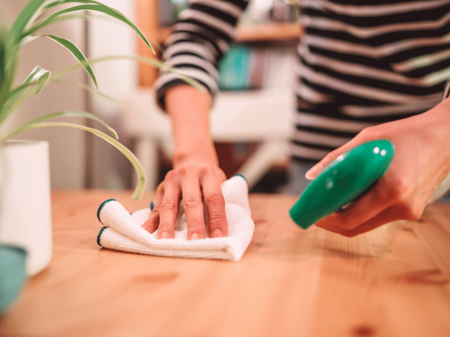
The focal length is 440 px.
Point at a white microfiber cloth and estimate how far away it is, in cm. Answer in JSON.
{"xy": [180, 246], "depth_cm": 56.3}
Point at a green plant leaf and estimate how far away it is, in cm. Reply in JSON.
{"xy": [135, 58], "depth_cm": 51.2}
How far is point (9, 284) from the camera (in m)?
0.420
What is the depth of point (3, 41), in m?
0.453
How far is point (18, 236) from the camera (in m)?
0.484
